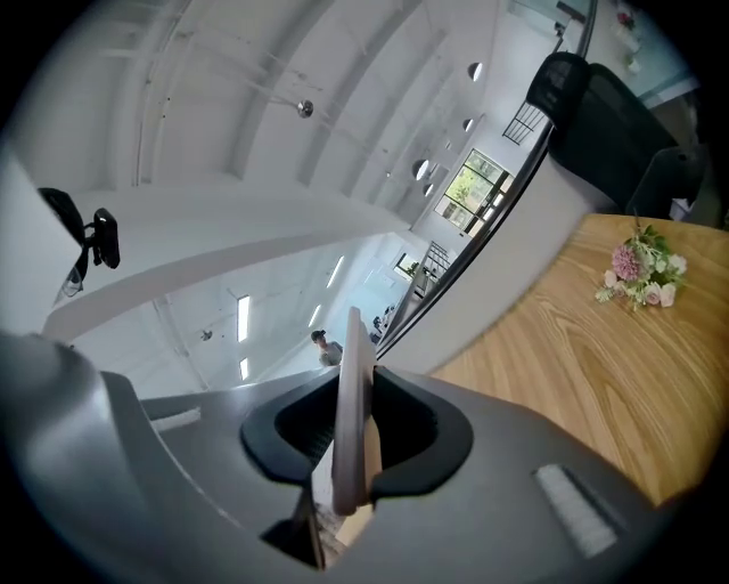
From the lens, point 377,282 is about 5.31 metres away.
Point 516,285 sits 0.52 metres from the camera.
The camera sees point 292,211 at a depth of 1.89 metres.
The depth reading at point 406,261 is 4.97 metres.
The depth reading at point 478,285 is 0.59 metres.
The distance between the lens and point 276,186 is 2.27 metres.
